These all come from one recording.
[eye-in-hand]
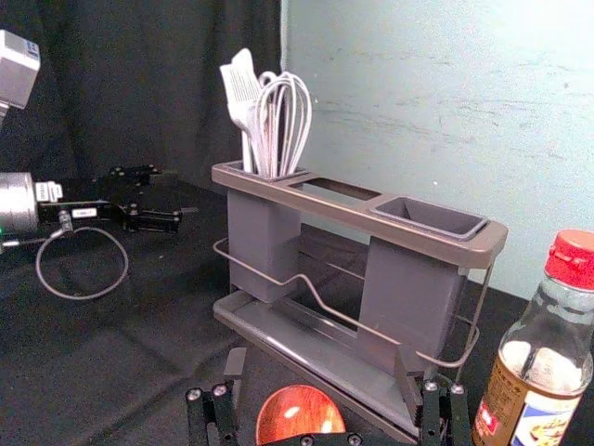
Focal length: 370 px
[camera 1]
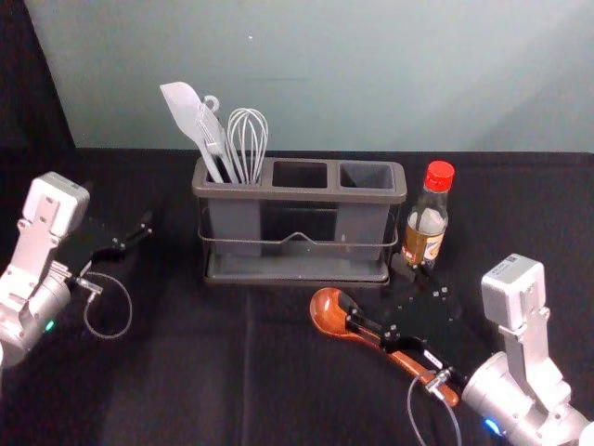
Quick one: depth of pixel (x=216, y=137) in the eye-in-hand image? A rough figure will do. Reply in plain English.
I'd say 0.90 m.
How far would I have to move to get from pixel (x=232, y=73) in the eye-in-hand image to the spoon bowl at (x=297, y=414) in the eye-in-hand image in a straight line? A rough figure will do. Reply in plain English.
Just about 0.26 m.
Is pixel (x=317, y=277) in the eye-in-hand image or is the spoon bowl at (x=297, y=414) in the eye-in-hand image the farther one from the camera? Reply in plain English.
Pixel (x=317, y=277) in the eye-in-hand image is further.
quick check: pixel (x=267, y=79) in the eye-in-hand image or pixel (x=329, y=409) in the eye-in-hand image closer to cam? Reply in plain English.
It looks like pixel (x=329, y=409) in the eye-in-hand image is nearer.
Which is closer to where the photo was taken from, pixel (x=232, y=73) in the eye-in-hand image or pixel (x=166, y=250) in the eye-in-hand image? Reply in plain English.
Should be pixel (x=232, y=73) in the eye-in-hand image.
